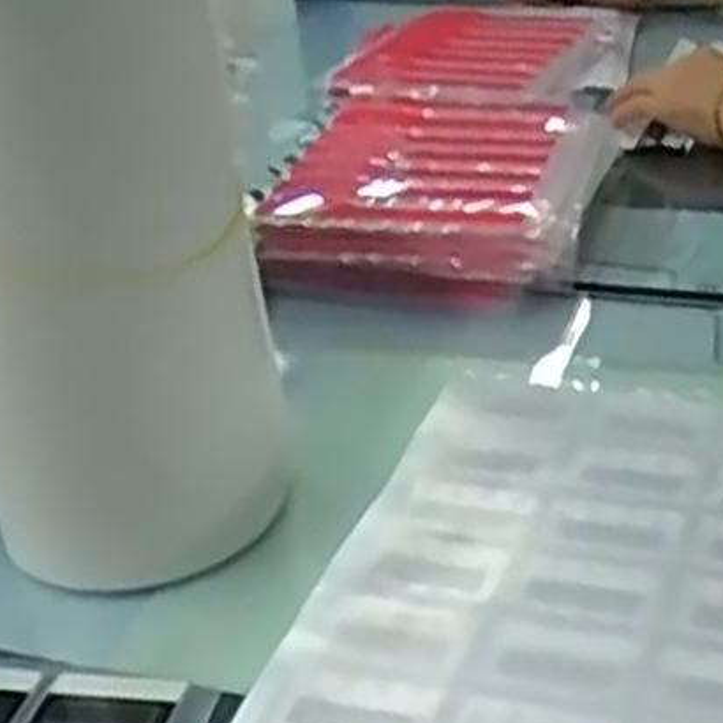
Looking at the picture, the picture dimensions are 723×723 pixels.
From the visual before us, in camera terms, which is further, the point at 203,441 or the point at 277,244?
the point at 277,244

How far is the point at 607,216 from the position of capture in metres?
0.91

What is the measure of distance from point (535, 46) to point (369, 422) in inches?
20.48

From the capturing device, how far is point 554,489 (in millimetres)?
552

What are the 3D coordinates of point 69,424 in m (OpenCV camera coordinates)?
(-0.118, 0.026, 0.558)

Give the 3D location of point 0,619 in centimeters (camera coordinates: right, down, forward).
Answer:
(-15.8, 11.5, 60.4)

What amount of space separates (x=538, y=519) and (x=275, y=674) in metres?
0.13

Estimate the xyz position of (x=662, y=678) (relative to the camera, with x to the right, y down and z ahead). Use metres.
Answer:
(0.103, 0.108, 0.445)

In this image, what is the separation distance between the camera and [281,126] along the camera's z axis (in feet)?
4.82

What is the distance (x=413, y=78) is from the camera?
3.686ft

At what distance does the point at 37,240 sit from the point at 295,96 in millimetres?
946

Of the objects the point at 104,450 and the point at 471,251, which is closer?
the point at 104,450

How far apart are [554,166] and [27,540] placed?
0.44 meters

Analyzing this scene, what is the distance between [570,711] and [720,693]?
2.01 inches

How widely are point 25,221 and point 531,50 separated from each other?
2.305 ft

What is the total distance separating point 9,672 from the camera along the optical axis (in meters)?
0.55

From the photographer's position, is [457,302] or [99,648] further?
[457,302]

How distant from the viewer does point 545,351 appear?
0.81m

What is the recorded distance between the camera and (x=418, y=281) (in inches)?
31.21

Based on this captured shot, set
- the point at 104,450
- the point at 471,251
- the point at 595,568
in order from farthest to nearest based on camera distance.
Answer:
the point at 471,251
the point at 104,450
the point at 595,568

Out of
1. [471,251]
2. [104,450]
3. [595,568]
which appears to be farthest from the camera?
[471,251]

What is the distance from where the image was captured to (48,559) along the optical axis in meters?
0.60

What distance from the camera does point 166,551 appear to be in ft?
1.92
